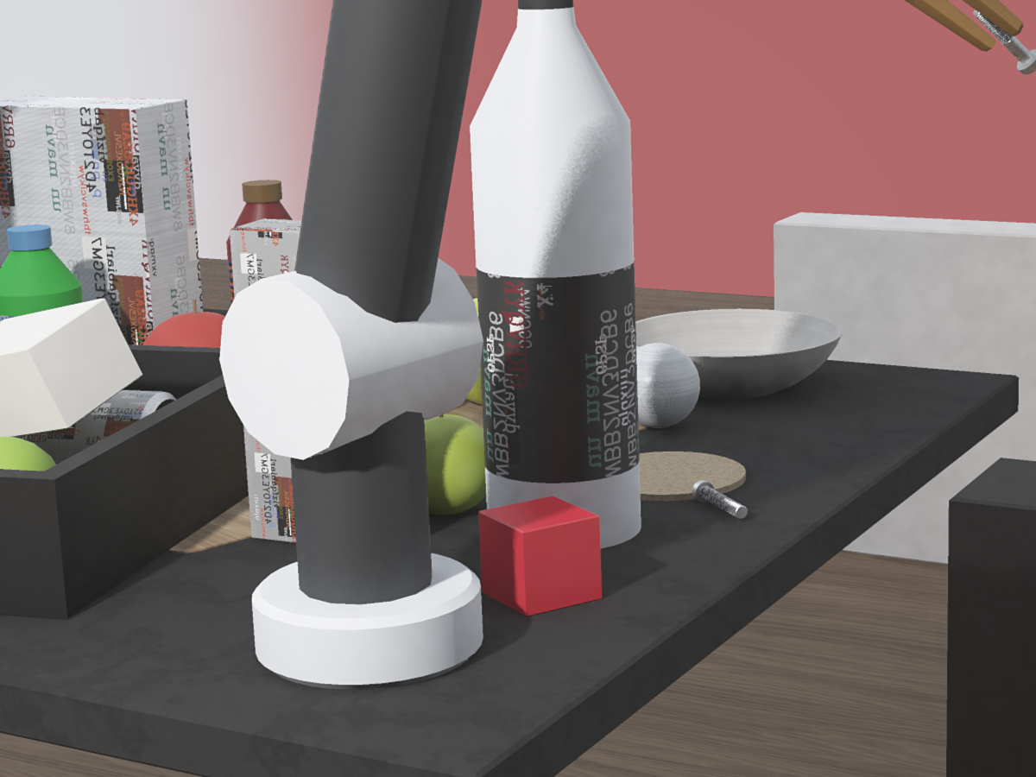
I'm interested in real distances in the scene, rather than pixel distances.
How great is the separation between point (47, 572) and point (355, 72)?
0.338 meters

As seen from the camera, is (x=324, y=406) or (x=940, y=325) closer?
(x=324, y=406)

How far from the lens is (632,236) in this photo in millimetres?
1178

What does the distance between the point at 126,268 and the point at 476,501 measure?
17.31 inches

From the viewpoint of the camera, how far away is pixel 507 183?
1.142 metres

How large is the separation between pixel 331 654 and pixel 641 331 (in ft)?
2.071

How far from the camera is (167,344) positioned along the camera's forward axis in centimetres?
145.1

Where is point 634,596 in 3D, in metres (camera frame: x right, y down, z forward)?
(0.061, 0.108, 1.108)

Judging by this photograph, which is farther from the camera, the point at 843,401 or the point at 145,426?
the point at 843,401

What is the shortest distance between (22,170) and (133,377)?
416mm

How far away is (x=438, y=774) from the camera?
2.974ft

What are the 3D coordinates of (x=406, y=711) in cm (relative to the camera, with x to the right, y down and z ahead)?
(-5.1, 14.7, 96.8)

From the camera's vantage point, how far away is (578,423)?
1167mm

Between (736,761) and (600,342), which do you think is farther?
(736,761)

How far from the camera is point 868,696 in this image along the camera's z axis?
3.204 metres

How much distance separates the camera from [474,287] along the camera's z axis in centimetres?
647.0

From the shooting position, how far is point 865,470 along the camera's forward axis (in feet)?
4.319
